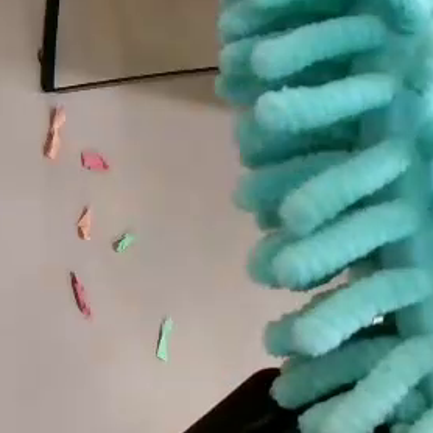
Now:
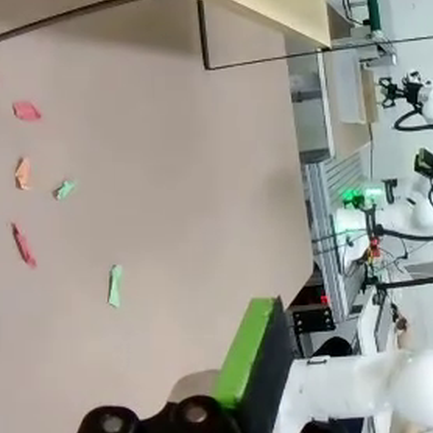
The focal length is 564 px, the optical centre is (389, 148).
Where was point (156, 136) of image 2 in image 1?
[214, 193]
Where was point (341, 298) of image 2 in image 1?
hidden
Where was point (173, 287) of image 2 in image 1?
[217, 344]
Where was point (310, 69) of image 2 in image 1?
hidden
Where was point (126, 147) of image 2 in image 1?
[186, 203]
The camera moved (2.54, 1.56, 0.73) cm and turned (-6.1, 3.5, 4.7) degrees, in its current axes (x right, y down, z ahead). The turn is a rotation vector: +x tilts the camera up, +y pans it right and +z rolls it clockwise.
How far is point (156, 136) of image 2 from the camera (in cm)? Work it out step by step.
Match in image 1: (214, 193)
Lens distortion: too large to triangulate
Depth by eye: about 53.2 cm
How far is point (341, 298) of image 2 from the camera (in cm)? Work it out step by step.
Match in image 1: hidden, so can't triangulate
Depth by eye: about 218.0 cm
